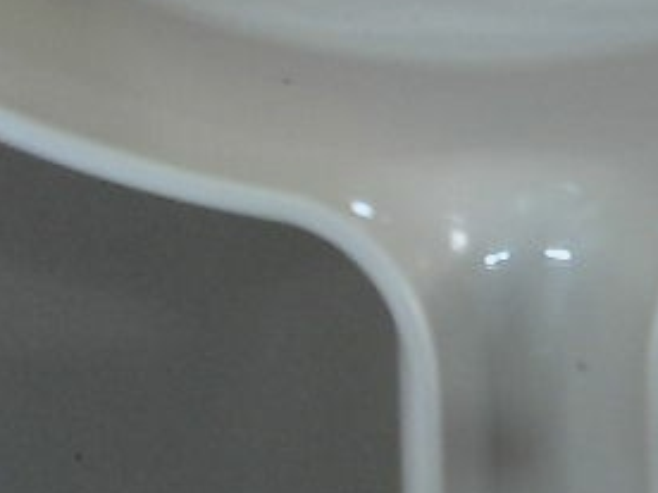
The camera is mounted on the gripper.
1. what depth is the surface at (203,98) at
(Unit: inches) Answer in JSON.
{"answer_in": 6.1}
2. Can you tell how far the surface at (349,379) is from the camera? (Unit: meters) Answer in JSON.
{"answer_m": 0.200}
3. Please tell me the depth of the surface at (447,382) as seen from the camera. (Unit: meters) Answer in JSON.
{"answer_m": 0.148}
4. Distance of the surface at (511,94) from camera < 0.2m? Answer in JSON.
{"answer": true}
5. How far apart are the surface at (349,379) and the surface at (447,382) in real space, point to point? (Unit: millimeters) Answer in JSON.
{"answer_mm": 54}
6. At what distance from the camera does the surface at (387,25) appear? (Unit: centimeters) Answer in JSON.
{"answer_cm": 17.5}
